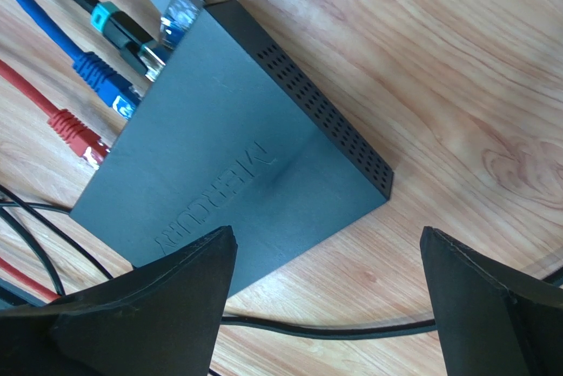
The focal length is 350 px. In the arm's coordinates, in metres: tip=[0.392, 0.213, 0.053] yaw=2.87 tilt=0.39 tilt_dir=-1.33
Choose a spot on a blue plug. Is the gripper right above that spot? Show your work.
Blue plug: at (105, 81)
Going straight down, the gripper lands at: (331, 220)
Error right in the picture: about -0.104 m
Error up in the picture: about 0.056 m
Picture right, in the arm's axes = (cos(yaw), sin(yaw)) = (cos(2.87), sin(2.87)) = (-0.963, 0.268)
Picture up, in the arm's axes = (-sin(yaw), cos(yaw)) = (-0.268, -0.963)
Move = error right * picture right + error up * picture up = -0.104 * (-0.963, 0.268) + 0.056 * (-0.268, -0.963) = (0.085, -0.082) m
Goal = tip + move = (0.392, 0.213) + (0.085, -0.082) = (0.477, 0.131) m
Distance to move = sqrt(0.085^2 + (-0.082)^2) = 0.118 m
Lined up (within 0.02 m)? 0.118 >= 0.02, so no
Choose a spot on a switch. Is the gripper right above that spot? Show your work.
Switch: at (231, 163)
Going straight down, the gripper lands at: (331, 220)
Error right in the picture: about -0.045 m
Error up in the picture: about 0.025 m
Picture right, in the arm's axes = (cos(yaw), sin(yaw)) = (cos(2.87), sin(2.87)) = (-0.963, 0.268)
Picture up, in the arm's axes = (-sin(yaw), cos(yaw)) = (-0.268, -0.963)
Move = error right * picture right + error up * picture up = -0.045 * (-0.963, 0.268) + 0.025 * (-0.268, -0.963) = (0.037, -0.036) m
Goal = tip + move = (0.392, 0.213) + (0.037, -0.036) = (0.429, 0.177) m
Distance to move = sqrt(0.037^2 + (-0.036)^2) = 0.052 m
Lined up (within 0.02 m)? 0.052 >= 0.02, so no
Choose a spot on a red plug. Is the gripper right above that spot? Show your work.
Red plug: at (76, 133)
Going straight down, the gripper lands at: (331, 220)
Error right in the picture: about -0.135 m
Error up in the picture: about 0.029 m
Picture right, in the arm's axes = (cos(yaw), sin(yaw)) = (cos(2.87), sin(2.87)) = (-0.963, 0.268)
Picture up, in the arm's axes = (-sin(yaw), cos(yaw)) = (-0.268, -0.963)
Move = error right * picture right + error up * picture up = -0.135 * (-0.963, 0.268) + 0.029 * (-0.268, -0.963) = (0.122, -0.064) m
Goal = tip + move = (0.392, 0.213) + (0.122, -0.064) = (0.514, 0.149) m
Distance to move = sqrt(0.122^2 + (-0.064)^2) = 0.138 m
Lined up (within 0.02 m)? 0.138 >= 0.02, so no
